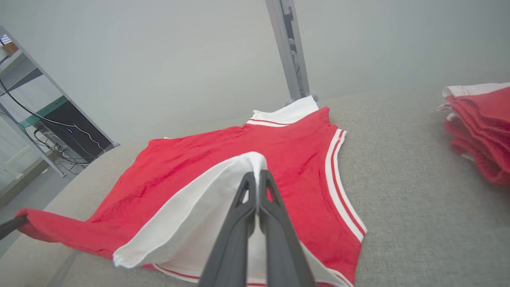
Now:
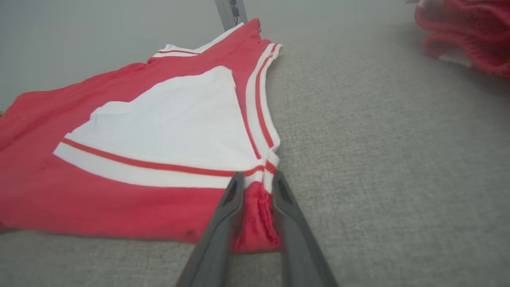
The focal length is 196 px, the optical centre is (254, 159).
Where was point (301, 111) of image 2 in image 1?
[362, 188]
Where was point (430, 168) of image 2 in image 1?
[438, 237]
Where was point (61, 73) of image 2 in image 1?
[156, 111]
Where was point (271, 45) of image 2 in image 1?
[339, 131]
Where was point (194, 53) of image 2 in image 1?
[279, 124]
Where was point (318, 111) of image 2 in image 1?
[373, 190]
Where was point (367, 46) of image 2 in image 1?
[410, 137]
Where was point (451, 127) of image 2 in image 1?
[456, 213]
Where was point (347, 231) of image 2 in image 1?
[388, 266]
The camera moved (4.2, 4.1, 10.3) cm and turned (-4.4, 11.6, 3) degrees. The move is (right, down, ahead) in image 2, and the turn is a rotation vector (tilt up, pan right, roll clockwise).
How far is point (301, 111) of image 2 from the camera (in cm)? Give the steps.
Match in image 1: (362, 188)
Lens distortion: small
With the camera's turn undone = (362, 188) rotated by (4.4, -11.6, -3) degrees = (315, 167)
Shift in y = 167 - 111 = 56 px
Pixels from centre = 167 - 159 = 8 px
Depth = (focal length × move down - pixels from centre × move ahead) / shift = (196 × 4.1 - 8 × 10.3) / 56 = (803.6 - 82.4) / 56 = 721.2 / 56 = 12.9 cm
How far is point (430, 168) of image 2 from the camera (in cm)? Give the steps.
Match in image 1: (438, 237)
Lens distortion: too large to triangulate
Depth ≈ 8.6 cm
